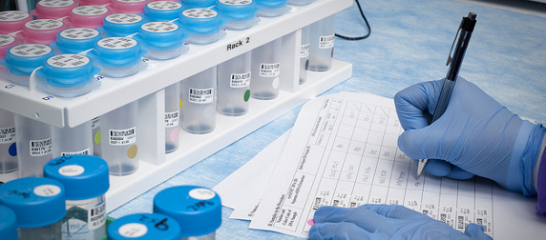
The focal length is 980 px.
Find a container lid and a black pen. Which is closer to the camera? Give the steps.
Container lid: at (190, 209), depth ≈ 55.7 cm
Black pen: at (451, 71), depth ≈ 75.6 cm
Comparison: 55.7 < 75.6
Closer to the camera: container lid
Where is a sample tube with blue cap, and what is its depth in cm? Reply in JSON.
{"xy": [68, 75], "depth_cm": 68.7}
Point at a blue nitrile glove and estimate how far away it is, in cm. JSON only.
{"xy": [469, 136], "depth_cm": 76.5}
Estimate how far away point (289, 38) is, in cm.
91.0
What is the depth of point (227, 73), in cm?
86.0
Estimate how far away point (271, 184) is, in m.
0.777
